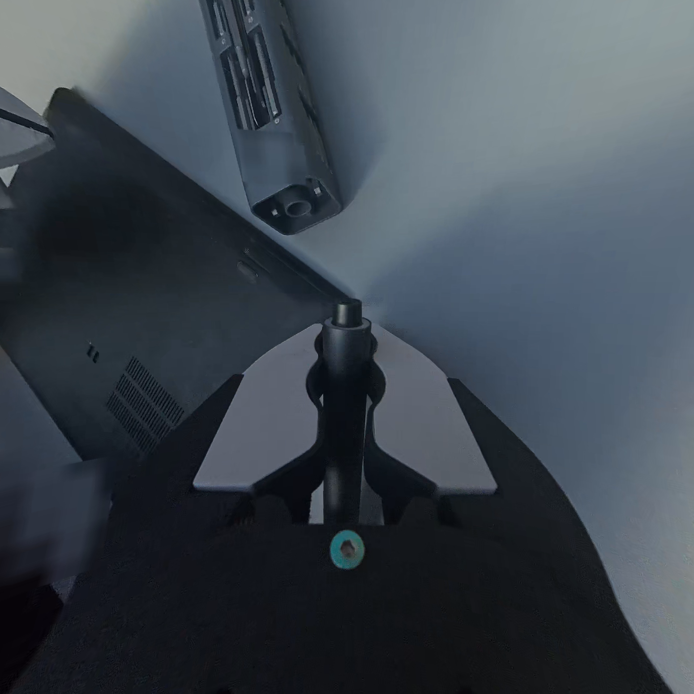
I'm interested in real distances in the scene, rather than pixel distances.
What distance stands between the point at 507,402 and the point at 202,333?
0.176 metres

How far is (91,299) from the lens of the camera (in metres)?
0.217

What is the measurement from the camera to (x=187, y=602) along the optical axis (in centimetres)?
4.3

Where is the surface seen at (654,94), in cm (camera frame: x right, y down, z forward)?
(12.6, -10.4, 12.0)

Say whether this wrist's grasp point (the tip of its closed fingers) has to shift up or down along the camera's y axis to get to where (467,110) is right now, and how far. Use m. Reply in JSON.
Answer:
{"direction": "up", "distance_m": 0.109}

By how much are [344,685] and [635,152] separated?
19.3 cm

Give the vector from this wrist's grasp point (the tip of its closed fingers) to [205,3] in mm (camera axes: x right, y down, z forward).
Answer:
(-73, -170, 6)

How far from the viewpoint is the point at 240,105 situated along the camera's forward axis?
0.467 feet

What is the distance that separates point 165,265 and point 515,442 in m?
0.217

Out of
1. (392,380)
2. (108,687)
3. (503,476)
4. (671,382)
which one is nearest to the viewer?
(108,687)

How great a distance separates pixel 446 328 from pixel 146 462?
13.1cm

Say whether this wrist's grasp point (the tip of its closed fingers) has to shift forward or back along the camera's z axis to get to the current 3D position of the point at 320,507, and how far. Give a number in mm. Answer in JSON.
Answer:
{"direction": "forward", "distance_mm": 22}

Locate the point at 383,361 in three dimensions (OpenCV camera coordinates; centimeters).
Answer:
(1.3, 0.5, 10.2)

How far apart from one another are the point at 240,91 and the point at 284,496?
0.183 meters

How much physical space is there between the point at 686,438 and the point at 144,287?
297mm

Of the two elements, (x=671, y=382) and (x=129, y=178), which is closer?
(x=671, y=382)

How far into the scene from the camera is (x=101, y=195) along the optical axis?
0.216m

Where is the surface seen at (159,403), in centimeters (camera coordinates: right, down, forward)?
(-12.4, 3.7, 19.2)

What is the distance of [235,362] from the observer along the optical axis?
0.571 feet

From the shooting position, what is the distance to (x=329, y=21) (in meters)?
0.169

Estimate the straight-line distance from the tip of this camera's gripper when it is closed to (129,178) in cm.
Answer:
20.0

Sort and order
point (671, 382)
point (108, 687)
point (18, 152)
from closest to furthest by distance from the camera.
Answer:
point (108, 687)
point (671, 382)
point (18, 152)

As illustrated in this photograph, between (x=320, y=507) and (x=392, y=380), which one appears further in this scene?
(x=320, y=507)

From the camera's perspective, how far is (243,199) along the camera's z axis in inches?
7.45

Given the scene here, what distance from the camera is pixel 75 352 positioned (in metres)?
0.221

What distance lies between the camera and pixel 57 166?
0.235 metres

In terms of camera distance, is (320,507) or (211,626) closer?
(211,626)
